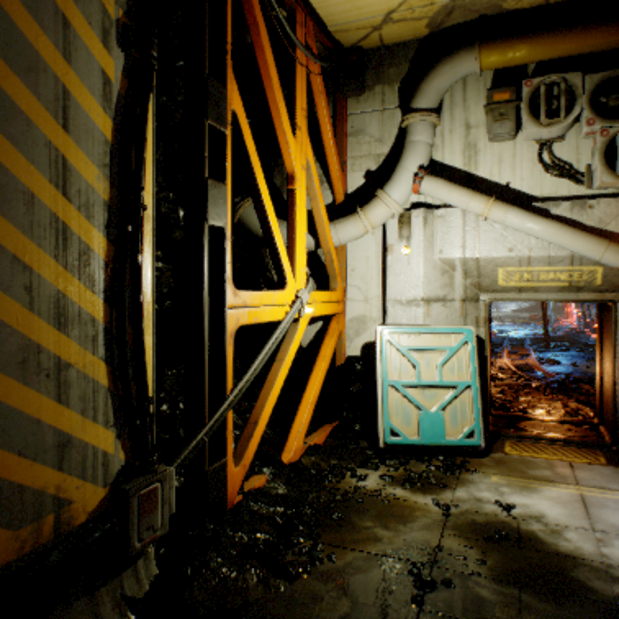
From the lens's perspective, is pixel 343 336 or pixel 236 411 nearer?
pixel 236 411

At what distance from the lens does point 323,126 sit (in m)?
9.01

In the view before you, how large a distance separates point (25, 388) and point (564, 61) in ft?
30.3

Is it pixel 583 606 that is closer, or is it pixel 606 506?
pixel 583 606

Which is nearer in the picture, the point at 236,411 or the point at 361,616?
the point at 361,616

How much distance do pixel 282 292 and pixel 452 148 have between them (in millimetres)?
4416

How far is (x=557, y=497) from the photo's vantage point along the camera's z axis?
7.05 meters

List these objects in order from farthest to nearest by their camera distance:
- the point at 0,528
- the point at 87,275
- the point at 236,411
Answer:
the point at 236,411 > the point at 87,275 > the point at 0,528

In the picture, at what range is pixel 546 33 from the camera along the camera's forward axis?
8144 millimetres

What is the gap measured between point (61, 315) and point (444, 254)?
6981mm

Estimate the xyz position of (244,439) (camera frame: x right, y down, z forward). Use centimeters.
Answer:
(-81, 157, 640)

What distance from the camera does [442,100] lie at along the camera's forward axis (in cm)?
934

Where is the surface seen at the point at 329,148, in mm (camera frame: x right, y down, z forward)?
(339, -2874, 9246)

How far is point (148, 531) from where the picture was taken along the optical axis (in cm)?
424

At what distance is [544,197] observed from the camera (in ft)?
29.1

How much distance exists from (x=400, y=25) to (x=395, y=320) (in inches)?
198

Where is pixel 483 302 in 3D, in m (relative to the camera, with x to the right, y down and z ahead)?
(3.03, -0.15, 9.47)

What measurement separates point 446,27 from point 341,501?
309 inches

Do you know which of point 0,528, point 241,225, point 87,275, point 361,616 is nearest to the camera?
point 0,528

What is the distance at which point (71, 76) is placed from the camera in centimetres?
354

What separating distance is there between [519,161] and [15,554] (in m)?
8.81

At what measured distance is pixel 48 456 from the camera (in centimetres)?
344

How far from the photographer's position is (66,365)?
11.7 ft
